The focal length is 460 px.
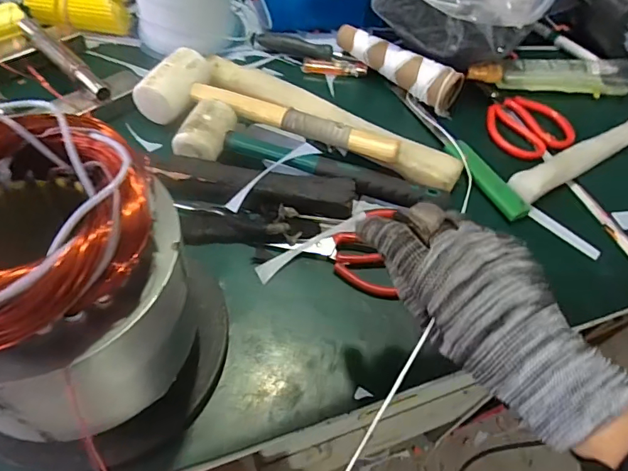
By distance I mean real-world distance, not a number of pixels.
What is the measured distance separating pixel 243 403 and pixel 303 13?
532 mm

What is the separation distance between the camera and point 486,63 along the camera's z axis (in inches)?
23.37

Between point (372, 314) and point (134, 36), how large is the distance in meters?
0.50

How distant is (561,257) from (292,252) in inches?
10.72

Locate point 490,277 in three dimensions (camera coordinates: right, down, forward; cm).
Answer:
(9.7, 2.3, 25.6)

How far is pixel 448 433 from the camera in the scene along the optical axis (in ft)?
3.41

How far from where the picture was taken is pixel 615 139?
541mm

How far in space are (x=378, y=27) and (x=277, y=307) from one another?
0.47 m

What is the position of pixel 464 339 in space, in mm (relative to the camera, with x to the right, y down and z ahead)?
(83, 57, 256)

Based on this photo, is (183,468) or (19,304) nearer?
(19,304)

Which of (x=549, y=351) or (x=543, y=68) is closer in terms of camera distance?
(x=549, y=351)

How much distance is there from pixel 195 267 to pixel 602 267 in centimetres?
39.5

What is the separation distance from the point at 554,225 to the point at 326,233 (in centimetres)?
24.0

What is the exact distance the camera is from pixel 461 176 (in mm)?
502

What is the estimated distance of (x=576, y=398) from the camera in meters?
0.24

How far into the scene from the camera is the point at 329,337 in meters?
0.40

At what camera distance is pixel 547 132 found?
55.3cm

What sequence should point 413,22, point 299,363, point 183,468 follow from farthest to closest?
1. point 413,22
2. point 299,363
3. point 183,468

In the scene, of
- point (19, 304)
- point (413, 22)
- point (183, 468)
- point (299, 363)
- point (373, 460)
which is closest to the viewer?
point (19, 304)

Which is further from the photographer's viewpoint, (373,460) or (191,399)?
(373,460)

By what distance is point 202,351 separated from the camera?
36.7cm

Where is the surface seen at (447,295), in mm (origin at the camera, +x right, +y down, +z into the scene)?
(74, 33, 255)

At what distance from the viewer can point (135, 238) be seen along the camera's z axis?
23.0cm
